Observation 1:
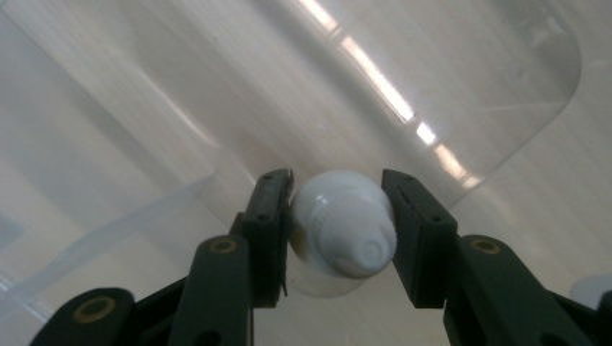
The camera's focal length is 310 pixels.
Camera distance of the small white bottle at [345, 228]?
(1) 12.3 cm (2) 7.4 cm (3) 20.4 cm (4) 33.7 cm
(2)
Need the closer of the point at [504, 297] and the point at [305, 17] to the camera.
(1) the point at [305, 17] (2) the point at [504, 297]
(2)
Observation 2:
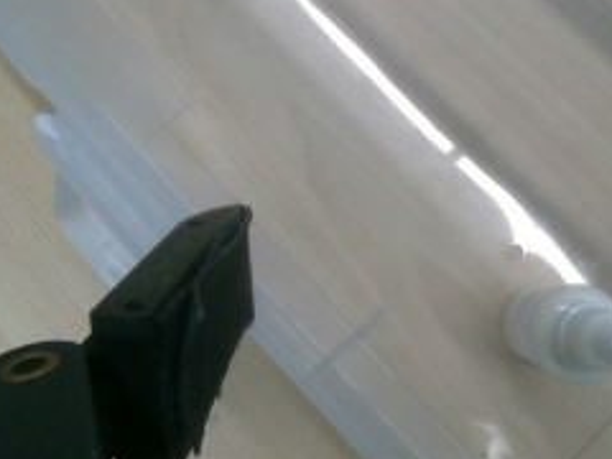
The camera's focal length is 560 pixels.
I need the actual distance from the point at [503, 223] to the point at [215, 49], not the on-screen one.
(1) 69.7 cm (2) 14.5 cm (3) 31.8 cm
(2)
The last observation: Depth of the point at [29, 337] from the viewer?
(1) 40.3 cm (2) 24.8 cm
(2)
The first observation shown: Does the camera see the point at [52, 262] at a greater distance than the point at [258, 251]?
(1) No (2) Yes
(2)
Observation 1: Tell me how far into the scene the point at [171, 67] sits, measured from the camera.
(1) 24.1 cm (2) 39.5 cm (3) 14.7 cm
(3)
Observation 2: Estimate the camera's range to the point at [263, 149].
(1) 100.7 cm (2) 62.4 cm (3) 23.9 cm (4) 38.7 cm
(3)
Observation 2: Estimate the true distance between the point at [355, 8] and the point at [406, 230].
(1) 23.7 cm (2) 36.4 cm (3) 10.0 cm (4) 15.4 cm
(3)
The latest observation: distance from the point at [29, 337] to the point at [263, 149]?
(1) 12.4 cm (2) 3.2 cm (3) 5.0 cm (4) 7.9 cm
(1)
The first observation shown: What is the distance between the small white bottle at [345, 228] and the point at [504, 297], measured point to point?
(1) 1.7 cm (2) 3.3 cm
(2)
